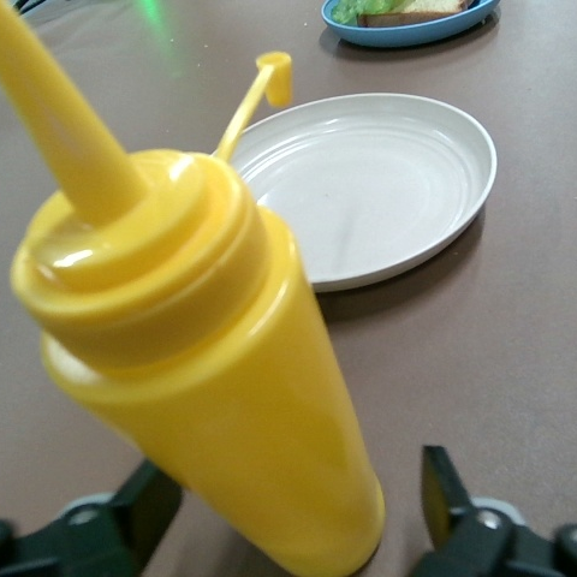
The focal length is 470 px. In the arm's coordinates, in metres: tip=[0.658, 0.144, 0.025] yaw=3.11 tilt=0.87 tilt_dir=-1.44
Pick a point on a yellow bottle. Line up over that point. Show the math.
Yellow bottle: pixel (207, 374)
Going straight down, the gripper lands at: (305, 459)
Gap right in the picture ~ 0.010 m (as if seen from straight overhead; perspective puts the point's pixel left of the landing spot)
Gap up in the picture ~ -0.027 m (as if seen from straight overhead; perspective puts the point's pixel above the landing spot)
Picture right, in the arm's axes = (cos(yaw), sin(yaw)) = (cos(3.11), sin(3.11)) = (-1.000, 0.032)
Picture up, in the arm's axes = (-sin(yaw), cos(yaw)) = (-0.032, -1.000)
Move = gap right * picture right + gap up * picture up = 0.010 * (-1.000, 0.032) + (-0.027) * (-0.032, -1.000) = (-0.009, 0.027) m
New position = tip + move = (0.658, 0.144) + (-0.009, 0.027) = (0.649, 0.171) m
Length of the move = sqrt((-0.009)**2 + 0.027**2) = 0.028 m
Lined up to begin with (within 0.02 m)? 0.028 >= 0.02, so no
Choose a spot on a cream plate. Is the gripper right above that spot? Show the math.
Cream plate: pixel (369, 185)
Going straight down, the gripper lands at: (305, 459)
Gap right in the picture ~ 0.031 m
Gap up in the picture ~ 0.193 m
Picture right, in the arm's axes = (cos(yaw), sin(yaw)) = (cos(3.11), sin(3.11)) = (-1.000, 0.032)
Picture up, in the arm's axes = (-sin(yaw), cos(yaw)) = (-0.032, -1.000)
Move = gap right * picture right + gap up * picture up = 0.031 * (-1.000, 0.032) + 0.193 * (-0.032, -1.000) = (-0.037, -0.192) m
New position = tip + move = (0.658, 0.144) + (-0.037, -0.192) = (0.621, -0.048) m
Length of the move = sqrt((-0.037)**2 + (-0.192)**2) = 0.196 m
Lined up (within 0.02 m)? 0.196 >= 0.02, so no
